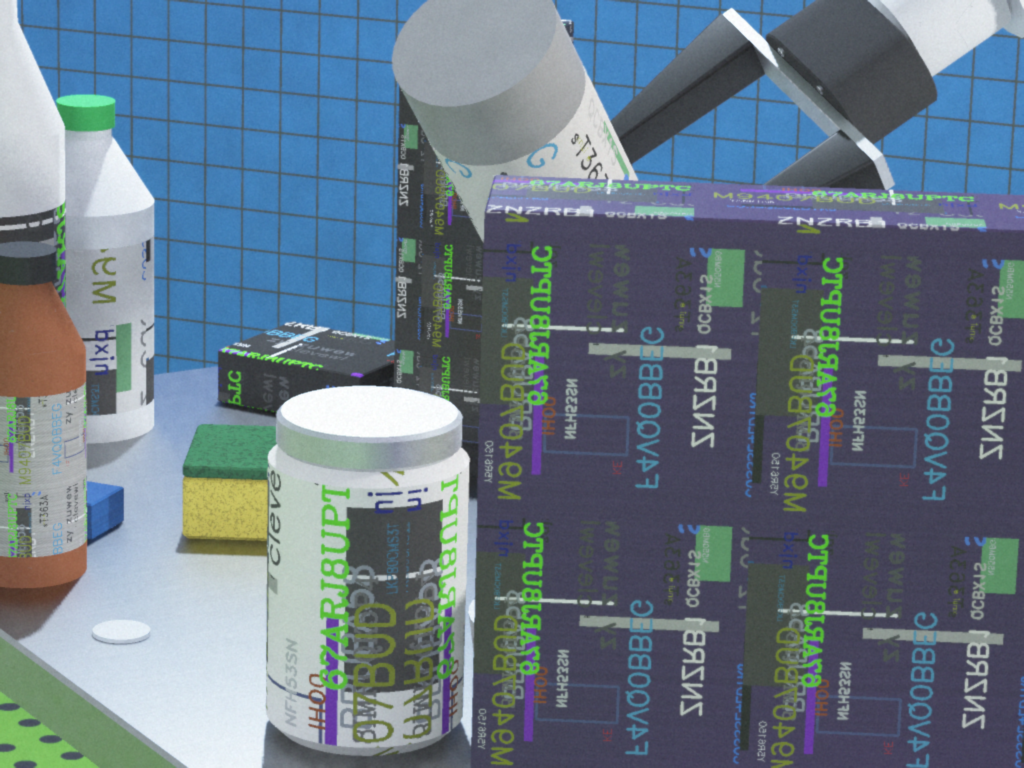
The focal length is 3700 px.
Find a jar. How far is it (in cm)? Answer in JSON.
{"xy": [366, 570], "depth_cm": 148.4}
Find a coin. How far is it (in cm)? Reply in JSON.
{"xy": [121, 631], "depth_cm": 164.1}
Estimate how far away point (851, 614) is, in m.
1.286
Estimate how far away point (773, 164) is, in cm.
430.1
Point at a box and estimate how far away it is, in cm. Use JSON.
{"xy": [301, 365], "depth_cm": 196.6}
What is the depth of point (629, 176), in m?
1.674
